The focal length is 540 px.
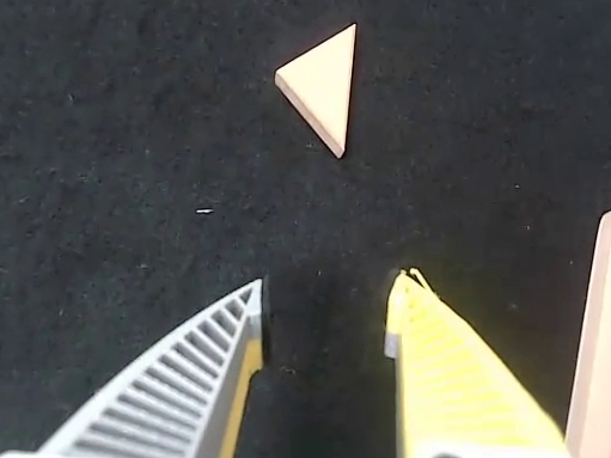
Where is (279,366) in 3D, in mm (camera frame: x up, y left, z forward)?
(-40, 8, 159)

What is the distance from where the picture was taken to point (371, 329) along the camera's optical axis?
0.17 metres

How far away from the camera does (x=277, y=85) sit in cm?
18.3

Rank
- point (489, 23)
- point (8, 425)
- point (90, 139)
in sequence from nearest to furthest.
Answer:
point (8, 425) → point (90, 139) → point (489, 23)

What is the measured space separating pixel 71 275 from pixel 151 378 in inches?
2.88

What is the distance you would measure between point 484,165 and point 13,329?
155mm

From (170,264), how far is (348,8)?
0.364 ft

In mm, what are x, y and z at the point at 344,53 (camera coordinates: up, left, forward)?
(60, -13, 185)

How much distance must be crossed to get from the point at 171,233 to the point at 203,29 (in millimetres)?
73

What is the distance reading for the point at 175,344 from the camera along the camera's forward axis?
4.24 inches

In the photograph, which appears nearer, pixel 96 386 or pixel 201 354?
pixel 201 354

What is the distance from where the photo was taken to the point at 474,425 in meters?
0.09

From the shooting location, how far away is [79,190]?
0.17 meters

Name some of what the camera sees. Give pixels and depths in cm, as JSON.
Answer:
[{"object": "peach triangle", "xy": [321, 87], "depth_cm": 18.0}]

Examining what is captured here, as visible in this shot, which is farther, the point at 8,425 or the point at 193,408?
the point at 8,425

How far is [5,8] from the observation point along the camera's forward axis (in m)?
0.18

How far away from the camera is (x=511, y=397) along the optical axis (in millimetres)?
98

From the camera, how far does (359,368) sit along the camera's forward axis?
0.534ft
